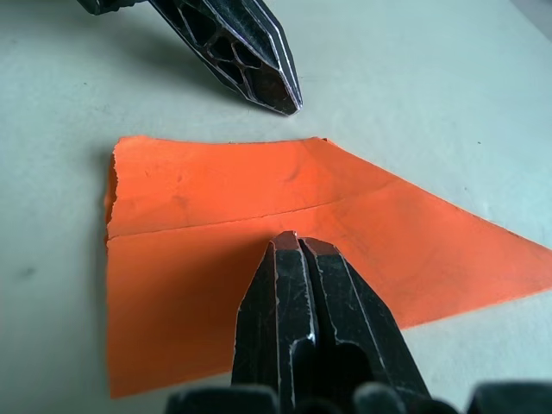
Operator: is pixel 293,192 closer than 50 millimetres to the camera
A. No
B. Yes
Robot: A
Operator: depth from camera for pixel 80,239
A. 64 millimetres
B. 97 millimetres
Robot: B
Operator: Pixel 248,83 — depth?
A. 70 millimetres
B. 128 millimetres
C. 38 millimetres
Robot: B
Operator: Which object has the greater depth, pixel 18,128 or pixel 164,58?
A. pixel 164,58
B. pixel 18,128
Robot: A
